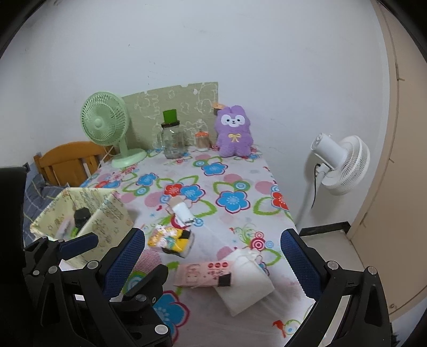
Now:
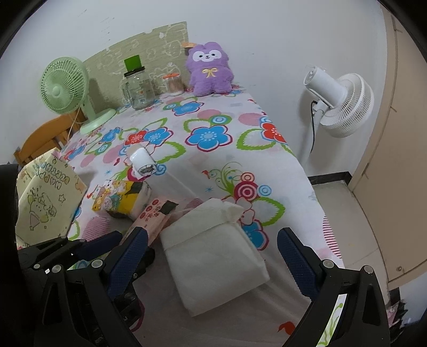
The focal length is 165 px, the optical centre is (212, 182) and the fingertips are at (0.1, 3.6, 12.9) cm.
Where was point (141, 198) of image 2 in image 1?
[189, 242]
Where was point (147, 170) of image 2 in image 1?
[189, 221]
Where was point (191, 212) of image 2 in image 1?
[228, 255]
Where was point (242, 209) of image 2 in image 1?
[255, 255]
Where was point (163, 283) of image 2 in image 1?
[203, 296]
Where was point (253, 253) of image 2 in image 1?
[265, 276]
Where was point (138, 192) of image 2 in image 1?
[187, 238]
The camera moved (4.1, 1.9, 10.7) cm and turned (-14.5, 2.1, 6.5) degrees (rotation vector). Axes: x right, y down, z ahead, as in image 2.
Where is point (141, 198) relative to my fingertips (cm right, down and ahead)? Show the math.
Same point in image 1: (189, 242)
Lens distortion: too large to triangulate
Depth by eye ~ 17.7 cm
Right of the camera ~ -8.2 cm
Down from the camera ~ 1.8 cm
From the fingertips = (right, down, depth) - fingertips = (-8.2, 1.8, 17.7) - (0.1, 3.6, 12.9) = (-8.3, -1.8, 4.8) cm
Between the fingers? no
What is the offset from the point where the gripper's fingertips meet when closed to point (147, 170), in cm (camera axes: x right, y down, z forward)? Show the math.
Same point in image 1: (189, 221)
Lens distortion: too large to triangulate
Depth by eye ~ 22.7 cm
Right of the camera ~ -9.4 cm
Down from the camera ~ -1.9 cm
From the fingertips = (right, down, depth) - fingertips = (-9.4, -1.9, 22.7) - (0.1, 3.6, 12.9) = (-9.5, -5.5, 9.8) cm
Between the fingers? no
